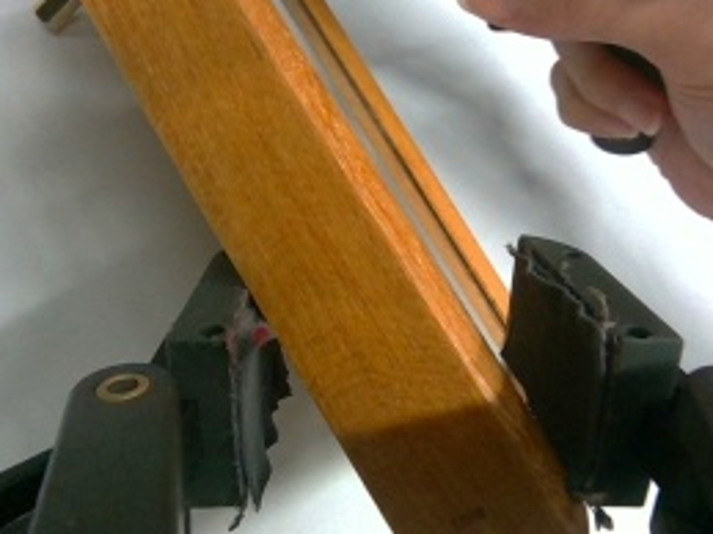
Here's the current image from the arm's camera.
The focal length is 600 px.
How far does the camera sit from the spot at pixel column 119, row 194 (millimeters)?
Approximately 153 mm
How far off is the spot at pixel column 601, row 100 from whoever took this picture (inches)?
Approximately 7.5 in
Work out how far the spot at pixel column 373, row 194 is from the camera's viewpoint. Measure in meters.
Approximately 0.087 m
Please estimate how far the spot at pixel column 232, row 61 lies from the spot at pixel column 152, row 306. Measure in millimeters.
Approximately 80 mm
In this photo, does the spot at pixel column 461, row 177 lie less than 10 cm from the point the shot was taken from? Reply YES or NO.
NO
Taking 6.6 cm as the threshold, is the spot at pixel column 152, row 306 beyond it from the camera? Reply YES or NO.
YES
